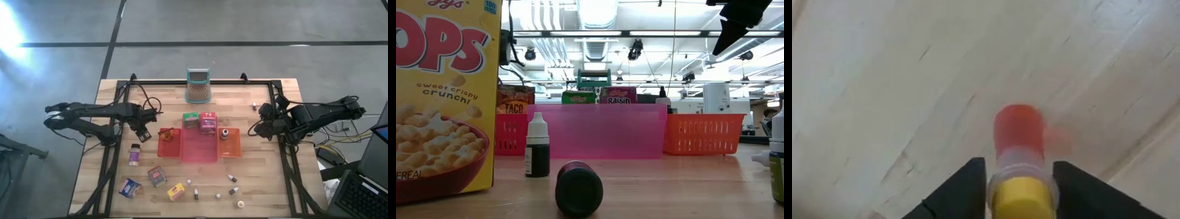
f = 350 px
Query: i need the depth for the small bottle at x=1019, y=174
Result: It's about 8.9 centimetres away.
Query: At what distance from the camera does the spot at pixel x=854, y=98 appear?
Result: About 15.1 centimetres from the camera.
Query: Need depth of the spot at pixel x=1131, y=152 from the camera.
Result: Roughly 14.4 centimetres from the viewpoint.
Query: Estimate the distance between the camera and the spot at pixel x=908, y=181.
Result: Depth: 16.1 centimetres.
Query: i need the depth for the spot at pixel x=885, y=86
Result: Somewhere near 14.7 centimetres.
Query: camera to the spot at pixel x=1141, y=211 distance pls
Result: It's about 7.1 centimetres away.
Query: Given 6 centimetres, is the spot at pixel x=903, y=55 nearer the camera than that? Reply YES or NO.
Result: NO.
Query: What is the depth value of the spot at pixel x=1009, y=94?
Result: 14.2 centimetres from the camera.
